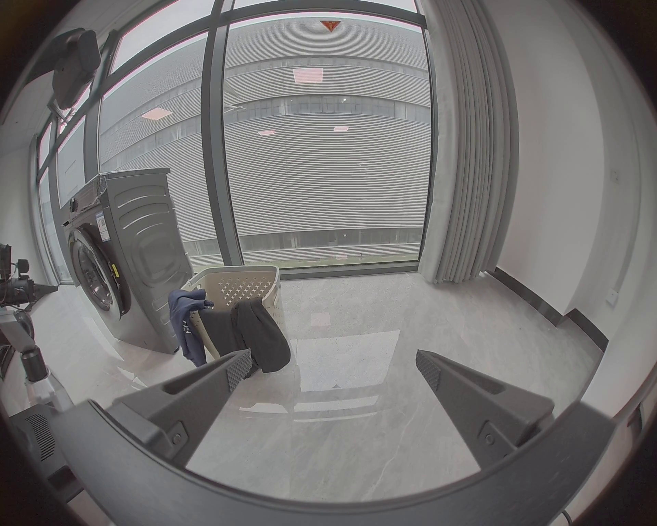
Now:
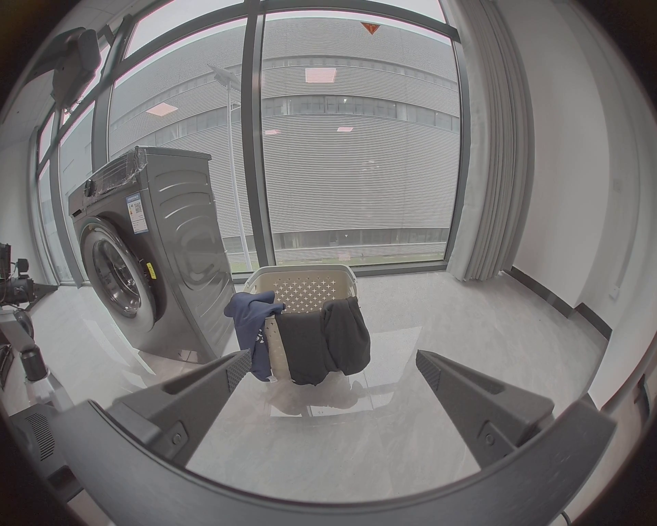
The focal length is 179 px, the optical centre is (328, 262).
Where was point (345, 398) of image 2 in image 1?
[269, 394]
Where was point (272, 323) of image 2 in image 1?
[199, 318]
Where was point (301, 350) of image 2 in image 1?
[223, 343]
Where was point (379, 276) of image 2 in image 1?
[343, 277]
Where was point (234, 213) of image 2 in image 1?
[204, 217]
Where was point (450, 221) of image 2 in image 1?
[424, 219]
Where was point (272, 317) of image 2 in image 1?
[196, 312]
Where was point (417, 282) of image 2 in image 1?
[382, 284]
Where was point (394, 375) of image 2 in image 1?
[324, 379]
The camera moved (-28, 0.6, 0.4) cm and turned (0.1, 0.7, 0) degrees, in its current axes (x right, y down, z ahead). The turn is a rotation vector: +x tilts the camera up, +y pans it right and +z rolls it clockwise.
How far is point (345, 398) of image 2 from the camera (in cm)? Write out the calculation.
Same point in image 1: (269, 394)
Lens distortion: too large to triangulate
Depth by eye ≈ 53.6 cm
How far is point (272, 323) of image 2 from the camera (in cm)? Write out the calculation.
Same point in image 1: (199, 318)
Lens distortion: too large to triangulate
Depth by eye ≈ 49.8 cm
